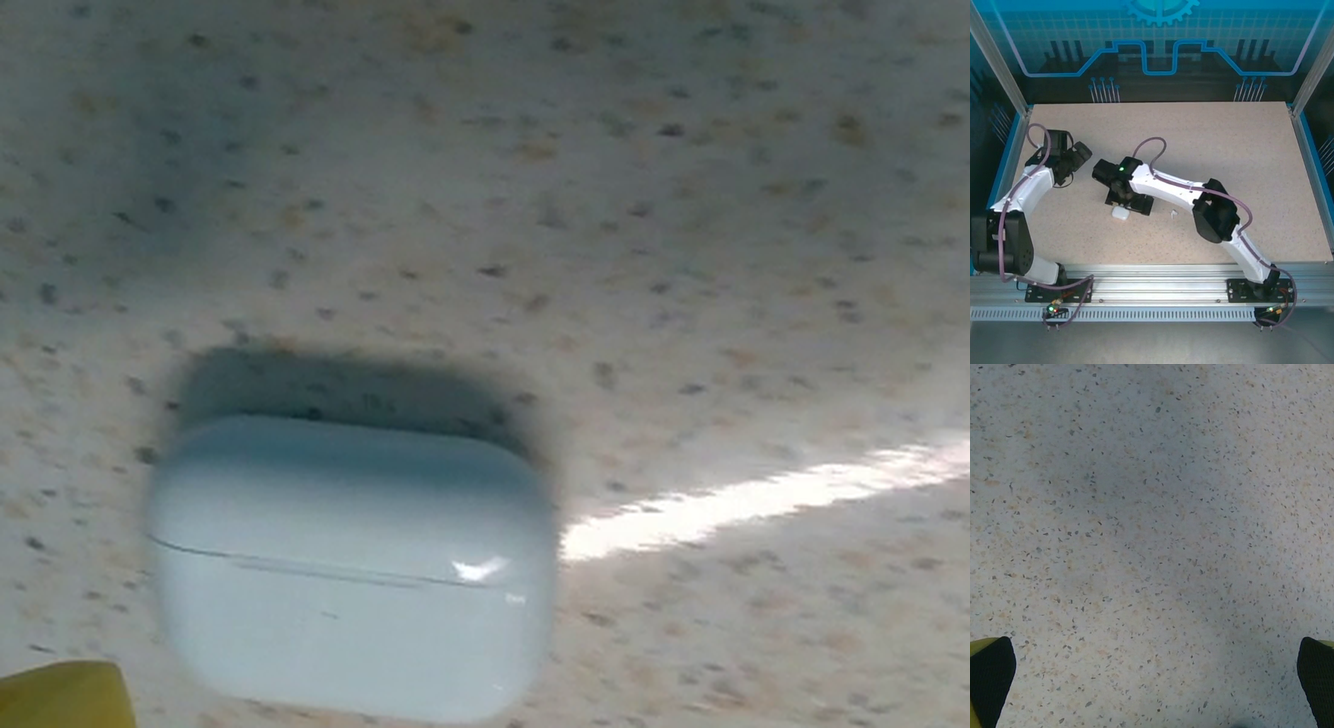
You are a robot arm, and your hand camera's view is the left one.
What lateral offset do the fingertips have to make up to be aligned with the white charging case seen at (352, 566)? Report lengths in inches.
left: 1.2 inches

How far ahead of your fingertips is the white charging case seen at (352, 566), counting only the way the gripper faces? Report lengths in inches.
around 1.3 inches

